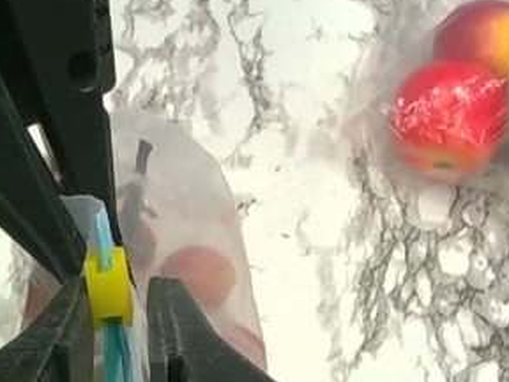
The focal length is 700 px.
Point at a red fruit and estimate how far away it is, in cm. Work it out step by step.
Location: (451, 103)
Edges: (433, 178), (463, 61)
Apparent span = √((463 - 433)² + (178 - 61)²) = 121 px
True span ≈ 8.1 cm
Distance from the camera = focal length × true span / apparent span = 700 × 8.1 / 121 = 46.9 cm
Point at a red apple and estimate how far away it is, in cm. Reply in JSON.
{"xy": [490, 32], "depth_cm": 48.5}
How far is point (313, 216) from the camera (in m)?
0.51
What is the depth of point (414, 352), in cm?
45.6
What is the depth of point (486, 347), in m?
0.46
